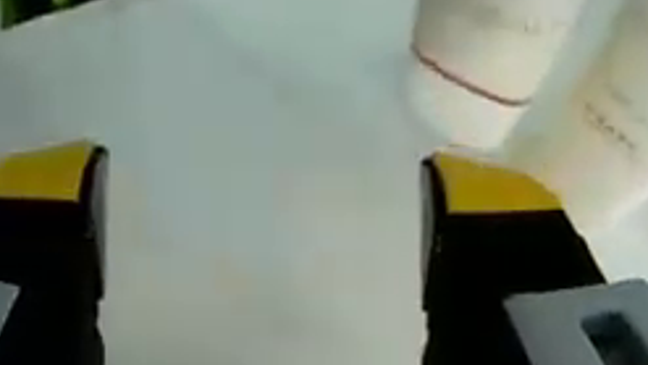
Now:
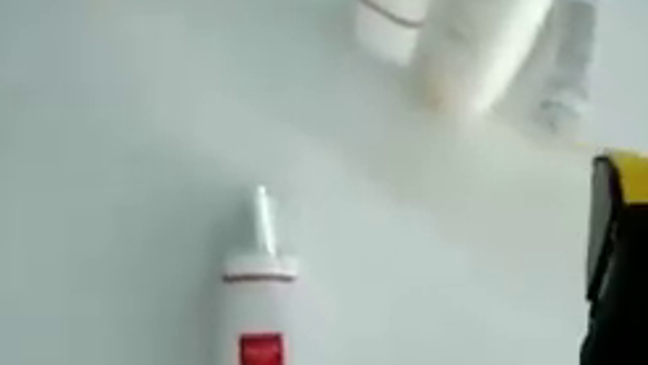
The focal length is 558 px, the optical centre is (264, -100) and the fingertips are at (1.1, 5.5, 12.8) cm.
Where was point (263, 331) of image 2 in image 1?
out of view
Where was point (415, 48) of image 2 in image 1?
[514, 134]
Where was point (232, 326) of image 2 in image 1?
out of view
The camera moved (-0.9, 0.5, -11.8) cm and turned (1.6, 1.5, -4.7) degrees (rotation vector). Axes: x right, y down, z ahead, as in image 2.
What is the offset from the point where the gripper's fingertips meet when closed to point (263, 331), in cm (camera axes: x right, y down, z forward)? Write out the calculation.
Same point in image 1: out of view, so can't triangulate
Depth ≈ 14.2 cm
Right of the camera ≈ -0.1 cm
Down from the camera ≈ 14.1 cm
From the fingertips = (right, down, depth) - fingertips = (-0.1, 14.1, 14.2) - (1.1, 5.5, 12.8) = (-1.2, 8.6, 1.4) cm
Between the fingers? no
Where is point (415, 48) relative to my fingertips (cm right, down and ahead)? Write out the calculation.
Same point in image 1: (514, 134)
Lens distortion: too large to triangulate
Depth ≈ 26.2 cm
Right of the camera ≈ 7.5 cm
Down from the camera ≈ 7.3 cm
From the fingertips = (right, down, depth) - fingertips = (7.5, 7.3, 26.2) - (1.1, 5.5, 12.8) = (6.4, 1.8, 13.4) cm
Between the fingers? no
